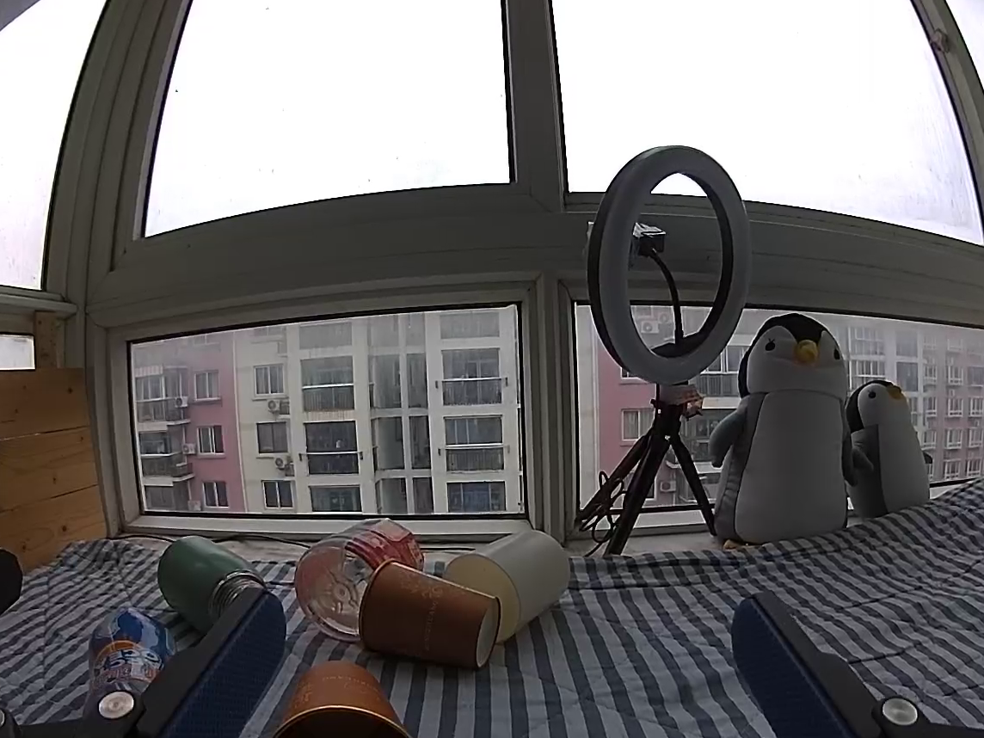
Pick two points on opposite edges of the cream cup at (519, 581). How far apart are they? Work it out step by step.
True size ~ 6.9 cm
Edges: (489, 544), (544, 611)
Size in the image = sqrt((544 - 489)**2 + (611 - 544)**2) = 87 px
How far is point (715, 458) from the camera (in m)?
0.630
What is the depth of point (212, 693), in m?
0.074
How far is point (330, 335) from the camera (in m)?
0.704
